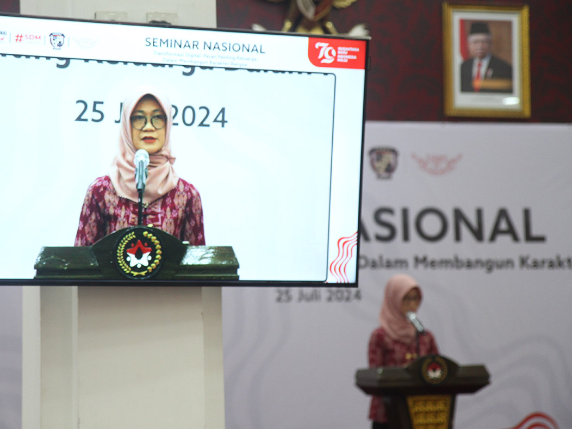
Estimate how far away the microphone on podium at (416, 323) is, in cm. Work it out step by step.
Edges: (408, 311), (423, 332)
Actual size ~ 11.0 cm
Size in the image = sqrt((423 - 408)**2 + (332 - 311)**2) = 26 px
Focal length ~ 1390 px
Depth = focal length * actual size / size in the image = 1390 * 11.0 / 26 = 588.1 cm
